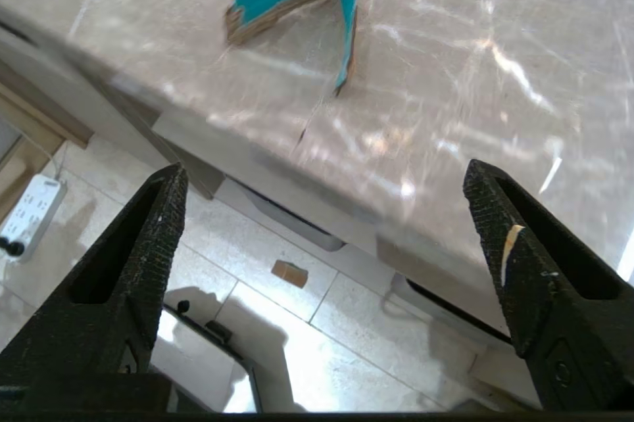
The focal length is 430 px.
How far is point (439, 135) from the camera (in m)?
0.205
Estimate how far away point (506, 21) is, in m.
0.221
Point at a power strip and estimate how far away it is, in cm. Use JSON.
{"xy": [28, 220], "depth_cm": 110.3}
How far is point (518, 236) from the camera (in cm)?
9.0
